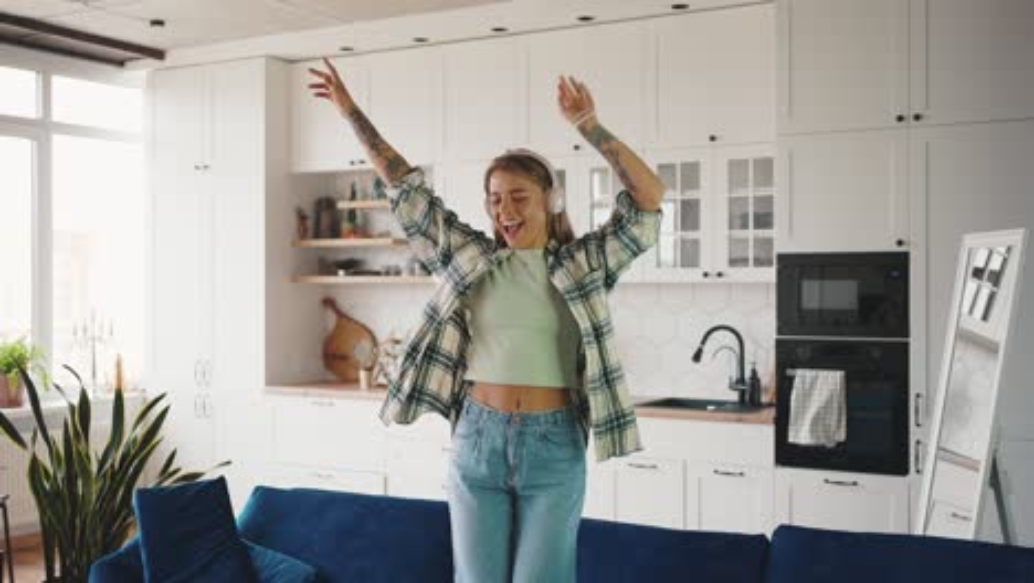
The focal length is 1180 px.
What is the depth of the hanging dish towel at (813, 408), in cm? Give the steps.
Opposite edges: (816, 369), (816, 446)
Actual size ~ 31.6 cm
Size in the image = 446 - 369 = 77 px
Distance from the camera = focal length * actual size / size in the image = 1180 * 31.6 / 77 = 484.3 cm
